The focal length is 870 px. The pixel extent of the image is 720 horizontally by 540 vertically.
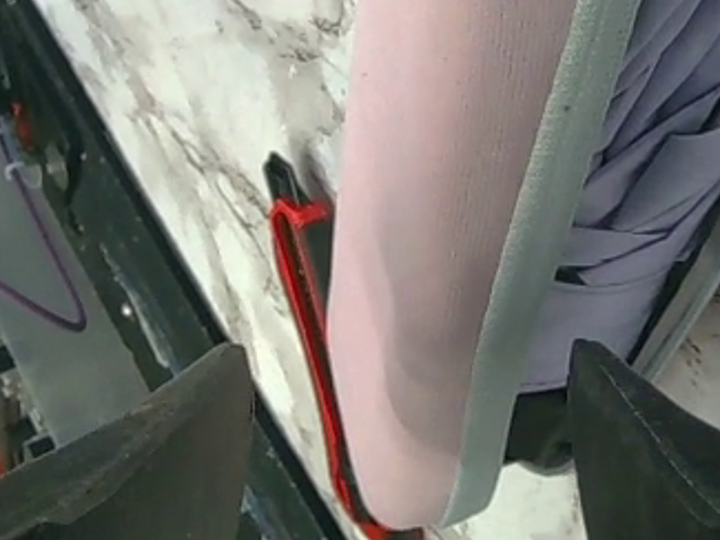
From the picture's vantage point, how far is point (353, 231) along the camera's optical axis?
0.17 m

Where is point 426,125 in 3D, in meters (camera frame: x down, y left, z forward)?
(-0.023, -0.011, 0.136)

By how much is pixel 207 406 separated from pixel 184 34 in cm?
28.1

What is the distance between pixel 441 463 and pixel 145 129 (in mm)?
319

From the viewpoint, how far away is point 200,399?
119 millimetres

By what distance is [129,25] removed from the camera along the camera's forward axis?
0.42m

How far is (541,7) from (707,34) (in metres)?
0.03

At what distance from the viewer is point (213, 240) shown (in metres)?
0.42

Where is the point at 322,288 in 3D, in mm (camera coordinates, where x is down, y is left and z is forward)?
(6, 13, 311)

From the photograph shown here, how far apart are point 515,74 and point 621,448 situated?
0.05 meters

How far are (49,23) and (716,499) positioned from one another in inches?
20.08

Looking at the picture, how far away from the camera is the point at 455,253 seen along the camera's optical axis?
14.3 cm

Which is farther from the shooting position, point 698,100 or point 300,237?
point 300,237

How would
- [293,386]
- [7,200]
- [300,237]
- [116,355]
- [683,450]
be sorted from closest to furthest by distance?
[683,450], [300,237], [293,386], [116,355], [7,200]

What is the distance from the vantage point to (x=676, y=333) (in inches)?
7.24

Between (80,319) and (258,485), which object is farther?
(80,319)

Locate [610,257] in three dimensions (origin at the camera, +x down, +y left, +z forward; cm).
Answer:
(-0.2, -4.6, 15.8)

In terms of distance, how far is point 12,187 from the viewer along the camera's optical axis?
0.71 meters

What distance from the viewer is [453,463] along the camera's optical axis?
0.17 meters

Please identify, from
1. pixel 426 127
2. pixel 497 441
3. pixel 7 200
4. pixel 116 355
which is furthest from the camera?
pixel 7 200

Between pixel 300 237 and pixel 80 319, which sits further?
pixel 80 319

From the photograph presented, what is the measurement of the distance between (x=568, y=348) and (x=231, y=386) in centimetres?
7.3

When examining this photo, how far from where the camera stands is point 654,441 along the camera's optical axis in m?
0.10
